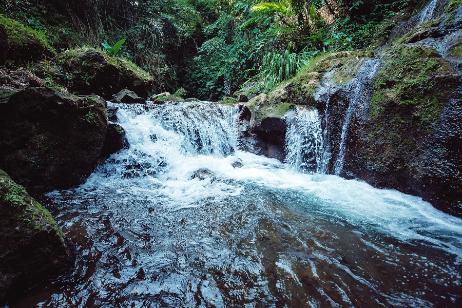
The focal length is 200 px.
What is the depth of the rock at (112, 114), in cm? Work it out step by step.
Edge pixels: (112, 106), (112, 122)
True size ≈ 36.5 cm
Apparent size = 122 - 106 = 16 px
Depth = focal length × true size / apparent size = 200 × 36.5 / 16 = 456.2 cm
